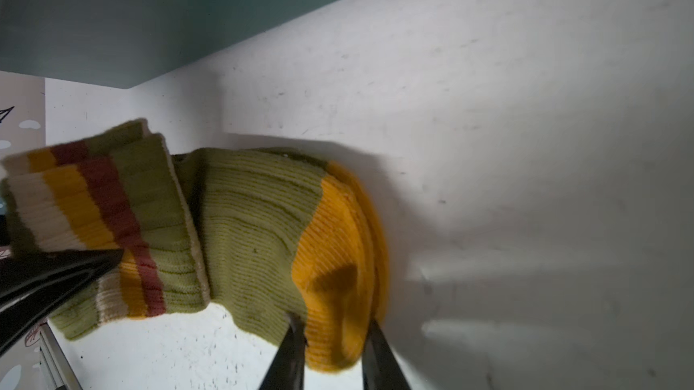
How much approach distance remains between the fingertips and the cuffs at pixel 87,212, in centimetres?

~3.2 cm.

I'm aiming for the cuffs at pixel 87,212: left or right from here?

Left.

